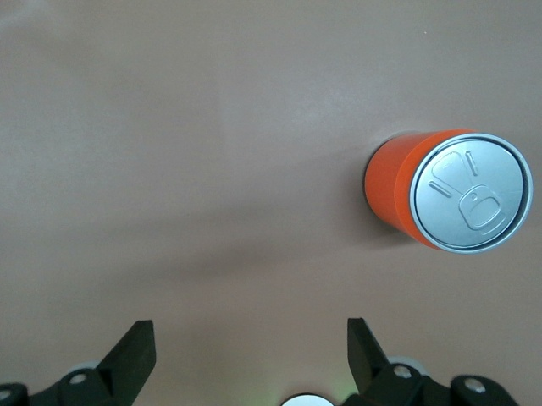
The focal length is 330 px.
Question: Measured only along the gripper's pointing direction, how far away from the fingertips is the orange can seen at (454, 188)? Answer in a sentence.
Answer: Only counting the approach direction, the orange can seen at (454, 188) is forward of the fingertip plane by 28.2 cm.

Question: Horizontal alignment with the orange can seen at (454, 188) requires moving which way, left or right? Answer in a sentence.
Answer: With the gripper as reference, the orange can seen at (454, 188) sits to the right.

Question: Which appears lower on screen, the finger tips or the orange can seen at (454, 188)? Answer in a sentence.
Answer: The finger tips are lower in the photo.

